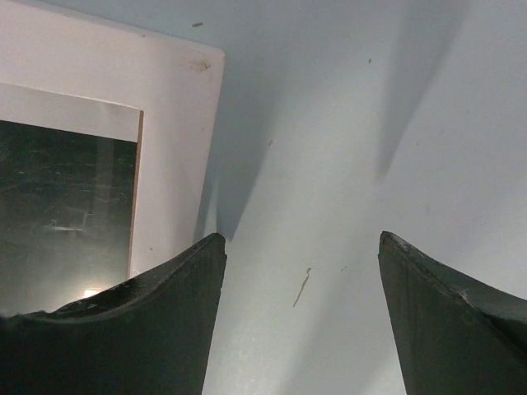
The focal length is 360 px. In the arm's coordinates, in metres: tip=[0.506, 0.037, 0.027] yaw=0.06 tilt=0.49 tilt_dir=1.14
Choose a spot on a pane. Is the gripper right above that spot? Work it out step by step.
Pane: at (43, 180)
Where the gripper would land: (295, 227)
Gap right in the image ≈ -0.089 m
Gap up in the image ≈ 0.034 m
Image right, in the arm's axes = (cos(yaw), sin(yaw)) = (cos(0.06), sin(0.06)) = (0.998, 0.060)
Image up, in the arm's axes = (-sin(yaw), cos(yaw)) = (-0.060, 0.998)
Move = gap right * image right + gap up * image up = -0.089 * (0.998, 0.060) + 0.034 * (-0.060, 0.998) = (-0.091, 0.029) m
Goal = tip + move = (0.506, 0.037) + (-0.091, 0.029) = (0.415, 0.066) m
Length of the move = sqrt((-0.091)^2 + 0.029^2) = 0.096 m
Lined up (within 0.02 m)? 0.096 >= 0.02, so no
